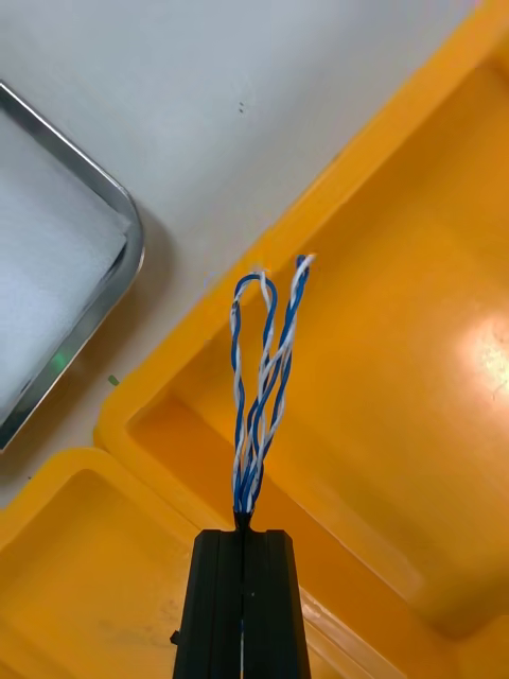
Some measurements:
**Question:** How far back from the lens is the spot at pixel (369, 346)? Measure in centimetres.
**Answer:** From the lens, the spot at pixel (369, 346) is about 26.6 cm away.

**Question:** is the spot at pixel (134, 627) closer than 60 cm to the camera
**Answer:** yes

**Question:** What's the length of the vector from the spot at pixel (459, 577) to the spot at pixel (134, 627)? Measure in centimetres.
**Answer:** The actual distance between the spot at pixel (459, 577) and the spot at pixel (134, 627) is close to 26.0 cm.

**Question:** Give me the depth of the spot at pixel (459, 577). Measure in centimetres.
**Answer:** The camera sees the spot at pixel (459, 577) at a depth of 30.5 cm.

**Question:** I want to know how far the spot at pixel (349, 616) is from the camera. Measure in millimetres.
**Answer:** In this image, the depth of the spot at pixel (349, 616) is roughly 250 mm.

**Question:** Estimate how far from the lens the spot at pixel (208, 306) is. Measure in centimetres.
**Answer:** In this image, the depth of the spot at pixel (208, 306) is roughly 20.1 cm.

